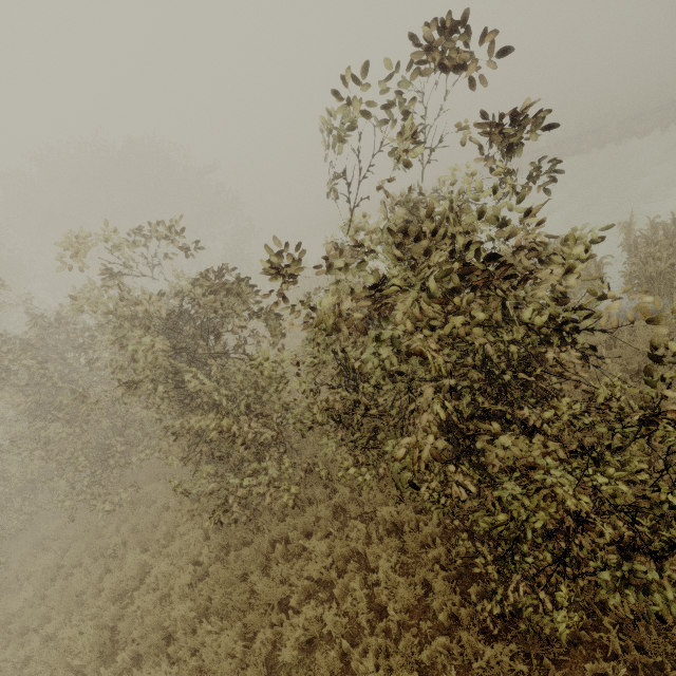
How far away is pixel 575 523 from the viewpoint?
3.71 m

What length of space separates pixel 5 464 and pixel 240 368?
961cm

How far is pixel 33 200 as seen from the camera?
24594 mm

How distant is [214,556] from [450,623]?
5.71 m

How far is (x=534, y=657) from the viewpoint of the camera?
15.8 ft

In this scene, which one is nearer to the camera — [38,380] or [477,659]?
[477,659]

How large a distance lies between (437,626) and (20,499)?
42.6 ft

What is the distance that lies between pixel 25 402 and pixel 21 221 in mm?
24950

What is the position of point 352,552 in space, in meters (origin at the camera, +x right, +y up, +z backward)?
(0.30, -4.53, -7.12)

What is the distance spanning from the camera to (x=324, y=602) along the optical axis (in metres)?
6.50

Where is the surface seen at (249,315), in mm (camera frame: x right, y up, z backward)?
(-1710, 440, -6555)

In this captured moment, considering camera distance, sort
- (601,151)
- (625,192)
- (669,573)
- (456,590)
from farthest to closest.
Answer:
1. (601,151)
2. (625,192)
3. (456,590)
4. (669,573)

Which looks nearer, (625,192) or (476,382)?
(476,382)

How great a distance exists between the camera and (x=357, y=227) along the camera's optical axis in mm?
4512

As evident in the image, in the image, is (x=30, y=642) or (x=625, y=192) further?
(x=625, y=192)

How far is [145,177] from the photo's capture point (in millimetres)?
27047

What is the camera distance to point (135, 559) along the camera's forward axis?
8664mm

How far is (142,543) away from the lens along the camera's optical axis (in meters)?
9.20

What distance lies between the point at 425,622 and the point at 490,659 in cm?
126

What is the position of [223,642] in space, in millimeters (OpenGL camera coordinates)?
(-2097, -5575, -6184)

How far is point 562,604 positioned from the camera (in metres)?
3.01

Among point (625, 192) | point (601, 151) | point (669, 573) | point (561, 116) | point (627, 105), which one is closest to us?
point (669, 573)
